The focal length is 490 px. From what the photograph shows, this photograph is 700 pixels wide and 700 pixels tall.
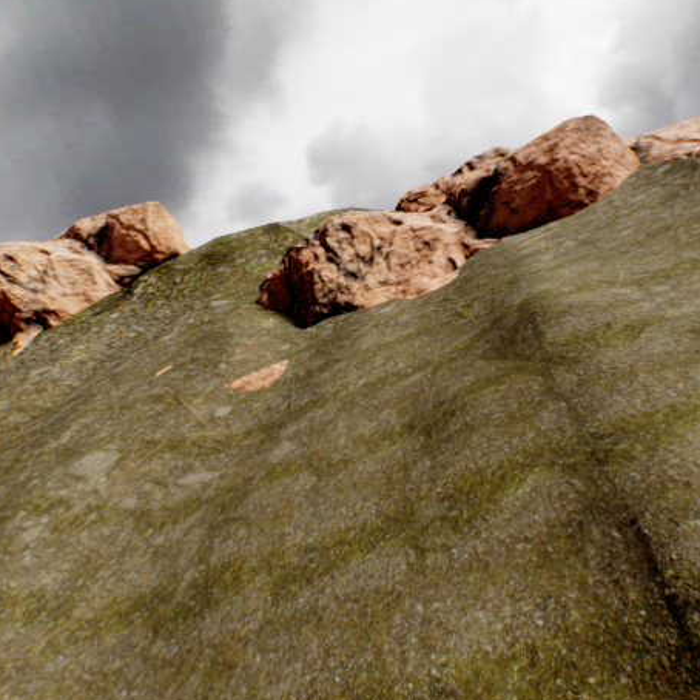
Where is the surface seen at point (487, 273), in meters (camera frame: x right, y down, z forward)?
(5.72, -3.20, 19.77)

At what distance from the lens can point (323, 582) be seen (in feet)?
30.8

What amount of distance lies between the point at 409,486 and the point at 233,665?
4.23 meters

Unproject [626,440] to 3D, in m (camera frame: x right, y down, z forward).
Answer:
(4.47, 1.42, 7.85)

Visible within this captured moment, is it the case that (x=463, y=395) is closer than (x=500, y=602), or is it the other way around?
(x=500, y=602)

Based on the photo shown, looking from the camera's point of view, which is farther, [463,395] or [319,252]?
[319,252]

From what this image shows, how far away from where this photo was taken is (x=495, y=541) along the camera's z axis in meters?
7.80

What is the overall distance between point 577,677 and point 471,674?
4.34 feet

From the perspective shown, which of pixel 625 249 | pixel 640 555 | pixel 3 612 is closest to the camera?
pixel 640 555

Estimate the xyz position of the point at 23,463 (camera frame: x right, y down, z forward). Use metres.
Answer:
(-13.36, 4.51, 21.86)

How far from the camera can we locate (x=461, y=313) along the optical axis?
1763 cm

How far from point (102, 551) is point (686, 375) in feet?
49.4

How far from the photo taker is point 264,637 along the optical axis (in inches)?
358

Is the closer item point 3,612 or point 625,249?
point 3,612

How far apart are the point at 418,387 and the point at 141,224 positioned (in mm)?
52166

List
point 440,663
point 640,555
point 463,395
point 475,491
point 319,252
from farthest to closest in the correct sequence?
point 319,252 → point 463,395 → point 475,491 → point 440,663 → point 640,555

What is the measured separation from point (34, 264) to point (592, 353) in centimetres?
5792

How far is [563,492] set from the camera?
7.65 meters

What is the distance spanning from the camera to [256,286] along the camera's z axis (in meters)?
40.4

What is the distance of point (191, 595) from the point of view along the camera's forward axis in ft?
37.0

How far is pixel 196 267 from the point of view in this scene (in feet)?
159

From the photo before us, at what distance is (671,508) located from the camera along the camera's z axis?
632 cm

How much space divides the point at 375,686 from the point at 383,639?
0.66 meters
